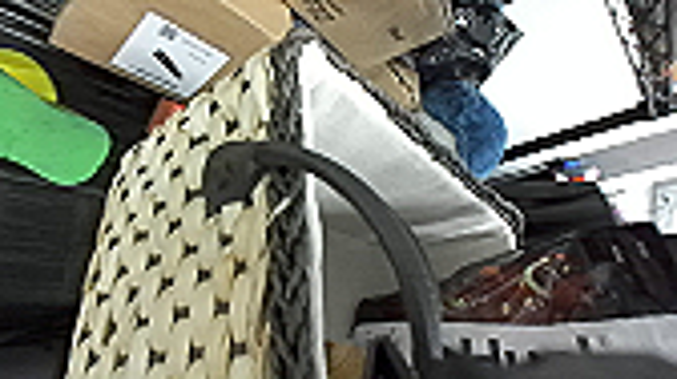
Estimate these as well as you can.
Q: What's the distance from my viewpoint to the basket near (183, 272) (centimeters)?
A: 15.5 cm.
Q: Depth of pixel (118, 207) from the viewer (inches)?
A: It's roughly 7.9 in from the lens.
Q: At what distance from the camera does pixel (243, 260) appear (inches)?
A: Depth: 5.5 in.
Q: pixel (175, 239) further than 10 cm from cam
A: yes
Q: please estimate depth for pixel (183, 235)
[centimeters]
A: Close to 16.2 cm.
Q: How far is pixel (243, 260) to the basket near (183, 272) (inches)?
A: Looks like 1.4 in.
